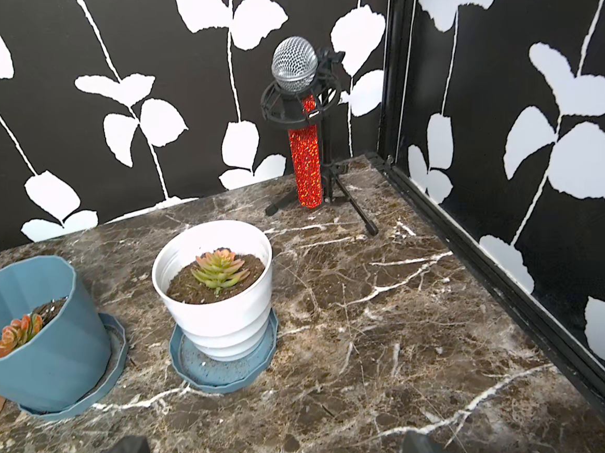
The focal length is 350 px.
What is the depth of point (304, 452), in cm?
34.7
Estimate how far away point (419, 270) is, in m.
0.487
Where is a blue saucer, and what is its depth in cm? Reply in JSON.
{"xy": [214, 376], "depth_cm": 41.2}
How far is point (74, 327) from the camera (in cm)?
36.3
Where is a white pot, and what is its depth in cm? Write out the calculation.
Location: (225, 327)
Edges: (156, 290), (271, 290)
Apparent size = 271 - 156 = 115 px
Real size ≈ 12.5 cm
Depth = focal length * real size / apparent size = 350 * 12.5 / 115 = 38.0 cm
